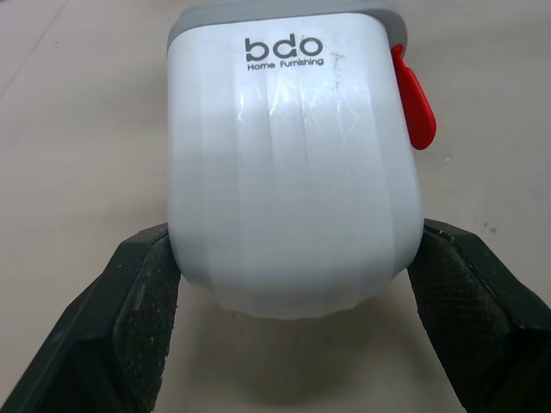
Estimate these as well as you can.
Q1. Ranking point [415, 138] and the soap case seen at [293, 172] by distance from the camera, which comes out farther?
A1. point [415, 138]

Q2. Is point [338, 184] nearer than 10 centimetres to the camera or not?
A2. yes

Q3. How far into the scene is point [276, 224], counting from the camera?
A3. 7.2 centimetres

